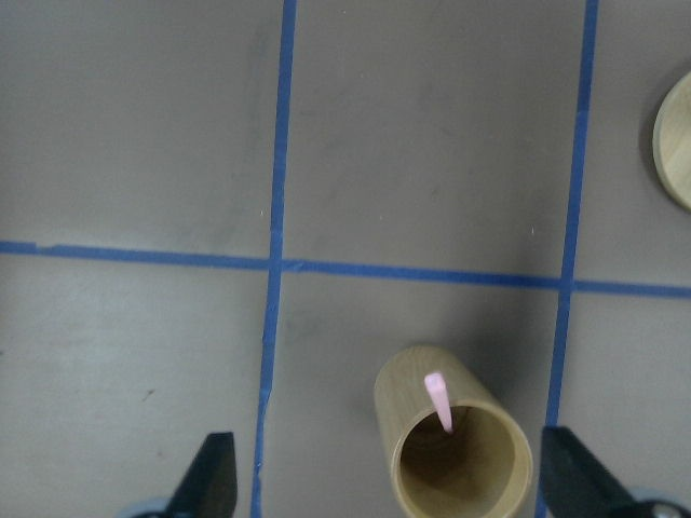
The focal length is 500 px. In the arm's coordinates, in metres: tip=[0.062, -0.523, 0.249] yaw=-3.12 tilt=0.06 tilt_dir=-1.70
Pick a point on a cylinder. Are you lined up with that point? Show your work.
Cylinder: pixel (471, 472)
Where the gripper would land: (361, 321)
Offset right in the image ≈ 0.071 m
Offset up in the image ≈ -0.093 m
Image right, in the arm's axes = (cos(yaw), sin(yaw)) = (cos(-3.12), sin(-3.12)) = (-1.000, -0.022)
Image up, in the arm's axes = (-sin(yaw), cos(yaw)) = (0.022, -1.000)
Move = offset right · image right + offset up · image up = 0.071 · (-1.000, -0.022) + (-0.093) · (0.022, -1.000) = (-0.073, 0.091) m
New position = tip + move = (0.062, -0.523) + (-0.073, 0.091) = (-0.011, -0.432) m
Distance to move = √((-0.073)² + 0.091²) = 0.117 m
Lined up (within 0.02 m)? 0.117 ≥ 0.02, so no
